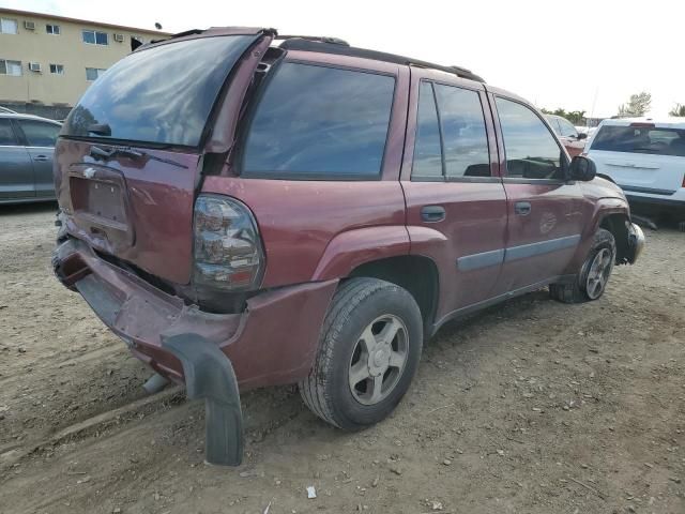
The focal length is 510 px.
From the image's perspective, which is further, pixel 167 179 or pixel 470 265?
pixel 470 265

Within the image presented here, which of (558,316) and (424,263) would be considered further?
(558,316)

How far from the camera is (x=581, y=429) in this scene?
285 cm

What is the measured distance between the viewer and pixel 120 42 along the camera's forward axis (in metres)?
39.0

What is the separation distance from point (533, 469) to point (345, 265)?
1375 millimetres

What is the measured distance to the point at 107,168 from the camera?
2342 millimetres

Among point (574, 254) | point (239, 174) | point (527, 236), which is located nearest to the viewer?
point (239, 174)

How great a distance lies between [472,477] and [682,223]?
27.9ft

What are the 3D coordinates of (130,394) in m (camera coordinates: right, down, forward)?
(-1.25, 0.81, 2.99)

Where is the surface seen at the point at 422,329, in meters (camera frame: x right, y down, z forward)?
(0.45, 0.41, 2.88)

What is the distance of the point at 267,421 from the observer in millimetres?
2803

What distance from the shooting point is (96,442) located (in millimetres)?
2555

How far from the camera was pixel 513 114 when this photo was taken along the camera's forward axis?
364 centimetres

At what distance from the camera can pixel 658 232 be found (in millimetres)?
8461

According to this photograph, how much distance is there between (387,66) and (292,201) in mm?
1067

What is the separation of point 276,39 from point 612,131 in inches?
318

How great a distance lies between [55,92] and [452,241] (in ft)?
139

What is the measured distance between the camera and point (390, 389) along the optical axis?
2807 millimetres

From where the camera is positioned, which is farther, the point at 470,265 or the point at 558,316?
the point at 558,316

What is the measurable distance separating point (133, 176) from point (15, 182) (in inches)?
275

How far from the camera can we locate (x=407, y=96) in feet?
9.14

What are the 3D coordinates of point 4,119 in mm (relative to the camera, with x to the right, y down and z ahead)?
(-5207, -2121, 7852)

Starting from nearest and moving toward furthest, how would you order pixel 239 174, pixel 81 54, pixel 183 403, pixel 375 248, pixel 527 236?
pixel 239 174 < pixel 375 248 < pixel 183 403 < pixel 527 236 < pixel 81 54
